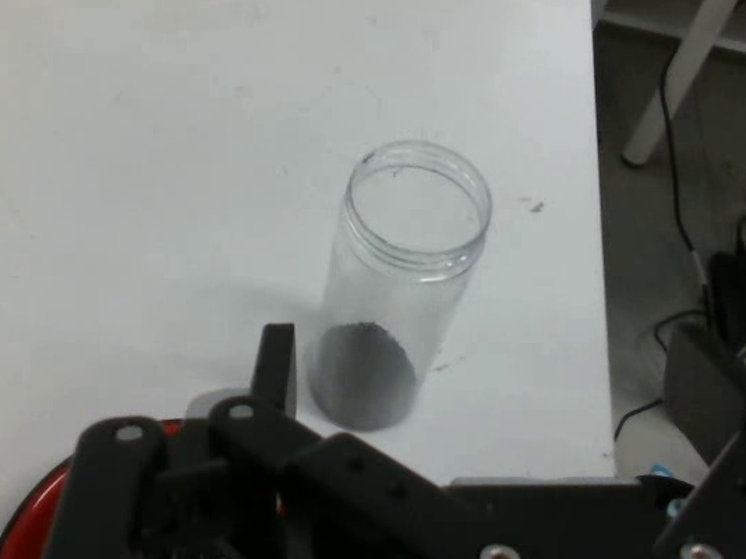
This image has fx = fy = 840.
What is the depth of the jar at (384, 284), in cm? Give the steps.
Physical size ≈ 5.9 cm
Edge pixels: (329, 271), (458, 301)
Size in the image = √((458 − 329)² + (301 − 271)²) = 132 px
Distance = focal length × physical size / size in the image = 840 × 5.9 / 132 = 37.5 cm
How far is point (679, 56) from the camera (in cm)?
116.4
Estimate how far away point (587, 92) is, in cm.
64.9
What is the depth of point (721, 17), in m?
1.093
